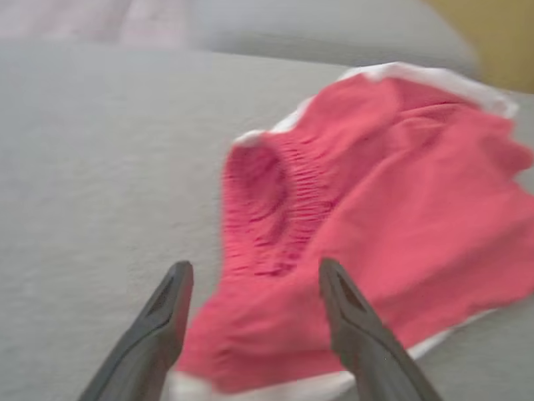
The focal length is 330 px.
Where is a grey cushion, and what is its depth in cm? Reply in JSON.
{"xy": [350, 26], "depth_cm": 57.3}
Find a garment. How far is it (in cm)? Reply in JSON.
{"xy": [374, 186], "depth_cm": 18.7}
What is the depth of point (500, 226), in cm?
20.0
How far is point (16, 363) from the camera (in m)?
0.148
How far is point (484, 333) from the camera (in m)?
0.194
